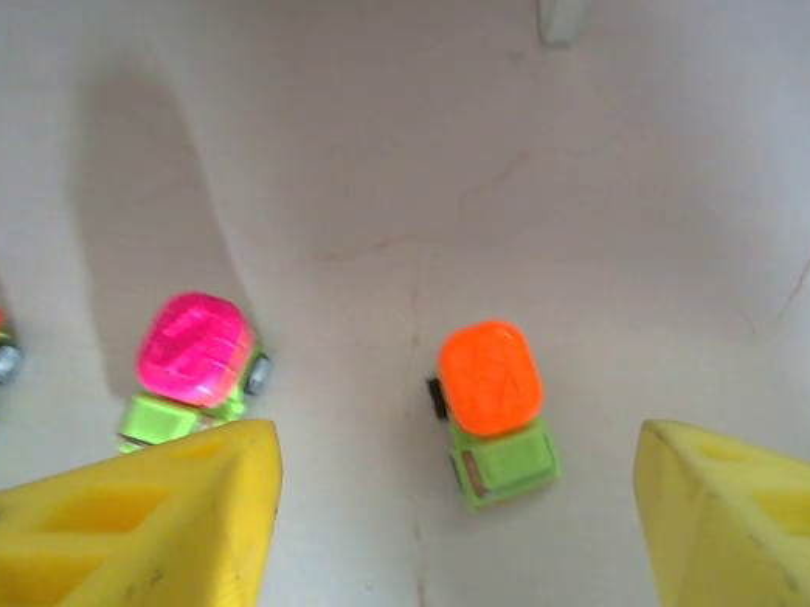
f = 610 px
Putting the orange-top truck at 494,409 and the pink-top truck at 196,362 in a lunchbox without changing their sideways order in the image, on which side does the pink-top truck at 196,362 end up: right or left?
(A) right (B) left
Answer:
(B)
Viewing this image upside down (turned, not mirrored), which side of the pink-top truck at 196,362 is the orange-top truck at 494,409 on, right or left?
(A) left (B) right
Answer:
(A)
